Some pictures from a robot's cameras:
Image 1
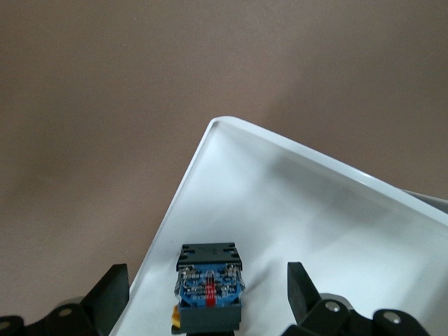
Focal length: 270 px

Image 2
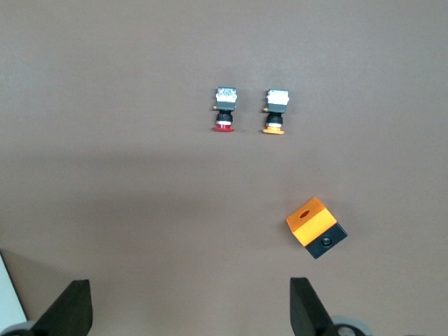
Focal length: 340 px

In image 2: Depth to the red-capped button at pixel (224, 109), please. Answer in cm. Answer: 60.4
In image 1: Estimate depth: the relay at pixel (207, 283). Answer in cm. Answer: 15.3
